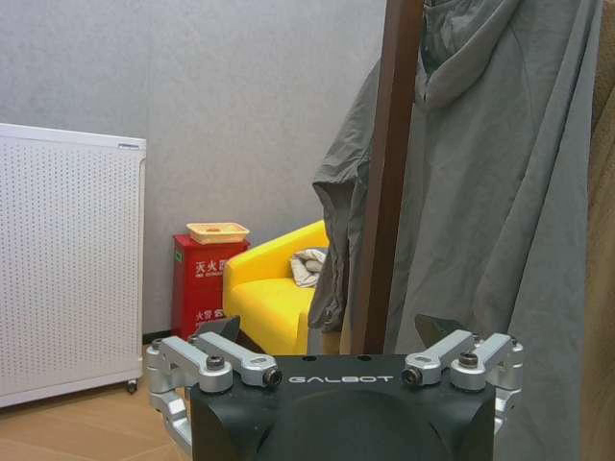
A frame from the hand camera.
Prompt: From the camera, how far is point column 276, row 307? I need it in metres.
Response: It's about 1.593 metres away.

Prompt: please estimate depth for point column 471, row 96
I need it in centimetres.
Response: Looks like 43.9 centimetres.

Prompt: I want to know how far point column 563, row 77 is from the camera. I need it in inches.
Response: Maybe 12.6 inches.

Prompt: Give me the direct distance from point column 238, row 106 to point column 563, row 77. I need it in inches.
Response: About 74.5 inches.

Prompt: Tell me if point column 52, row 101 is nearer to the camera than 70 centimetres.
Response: no

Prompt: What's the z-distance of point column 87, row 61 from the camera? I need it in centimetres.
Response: It's 155.9 centimetres away.

